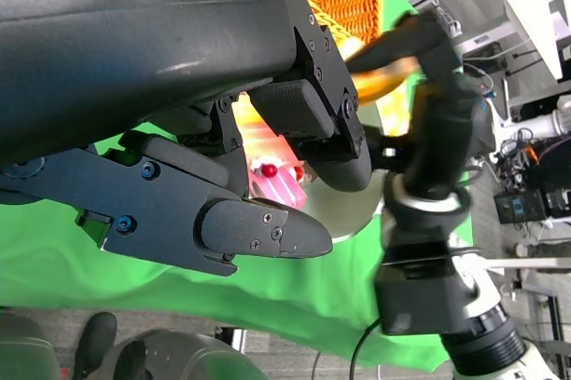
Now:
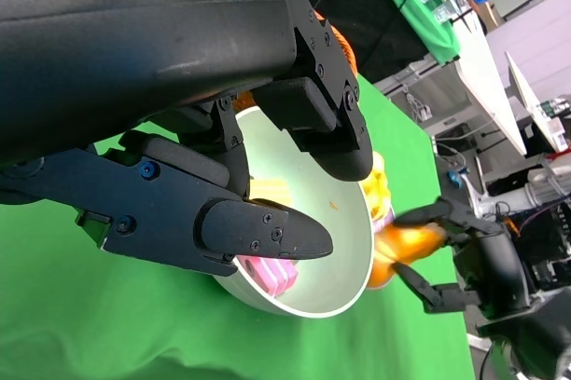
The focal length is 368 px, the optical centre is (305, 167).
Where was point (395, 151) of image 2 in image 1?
hidden
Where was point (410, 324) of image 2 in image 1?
hidden
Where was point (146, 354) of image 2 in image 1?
[153, 270]
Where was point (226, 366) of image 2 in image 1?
[232, 283]
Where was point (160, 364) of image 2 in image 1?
[168, 278]
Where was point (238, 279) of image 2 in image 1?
hidden
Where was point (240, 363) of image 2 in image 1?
[246, 280]
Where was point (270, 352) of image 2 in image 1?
[276, 271]
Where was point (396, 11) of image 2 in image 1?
out of view
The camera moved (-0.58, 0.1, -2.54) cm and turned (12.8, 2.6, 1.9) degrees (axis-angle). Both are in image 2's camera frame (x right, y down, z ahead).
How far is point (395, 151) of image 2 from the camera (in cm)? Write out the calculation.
In image 1: hidden, so can't triangulate
Depth by eye: about 73.2 cm
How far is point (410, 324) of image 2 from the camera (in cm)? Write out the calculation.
In image 1: hidden, so can't triangulate
Depth by eye: about 55.0 cm
